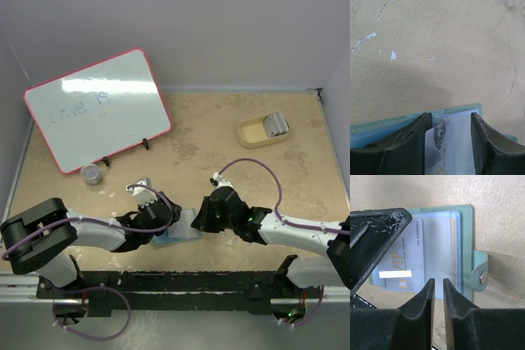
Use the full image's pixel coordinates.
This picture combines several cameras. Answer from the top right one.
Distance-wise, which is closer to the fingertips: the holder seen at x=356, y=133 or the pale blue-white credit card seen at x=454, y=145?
the pale blue-white credit card
